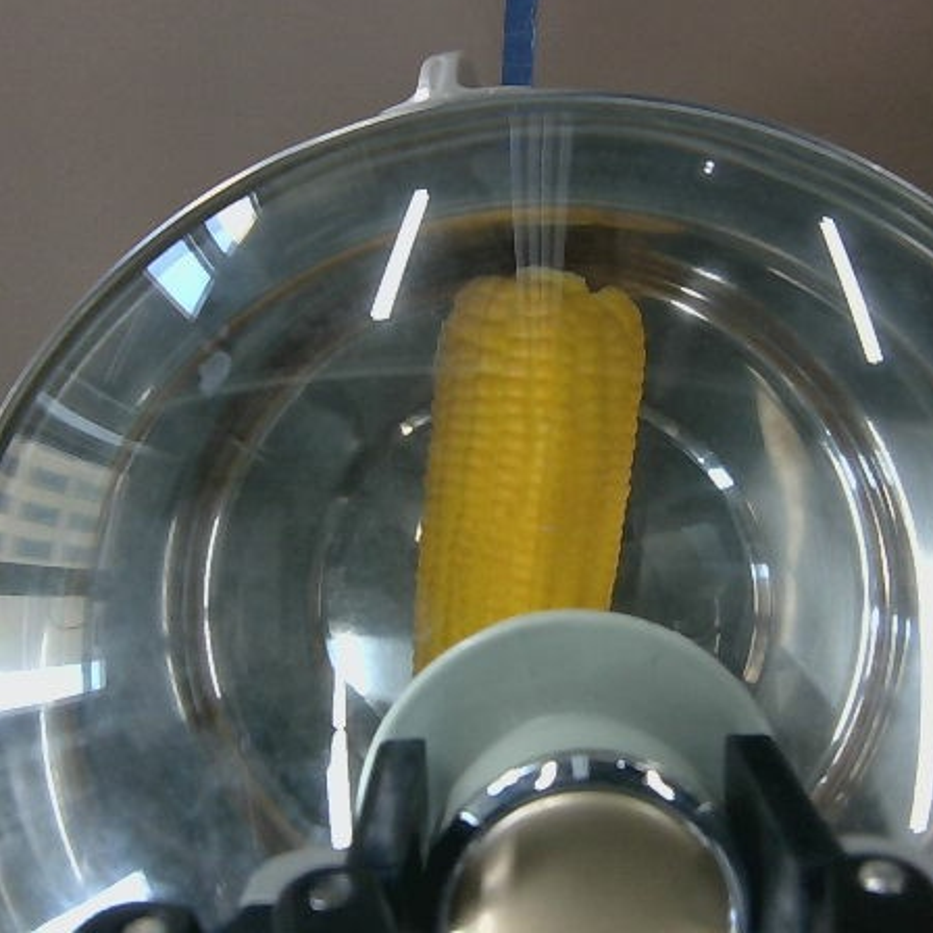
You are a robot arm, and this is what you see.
(1) Is the lid at pixel (x=894, y=505) still farther away than 200mm along the line the tool tip is pointing?
A: No
B: Yes
Solution: A
(2) The lid at pixel (x=894, y=505) relative to the end effector axis, up/down, as seen from the wrist camera?
A: 32mm down
B: 32mm up
Solution: B
(3) how far to the corn at pixel (x=542, y=359) from the fingertips
A: 47mm
B: 96mm
Solution: B
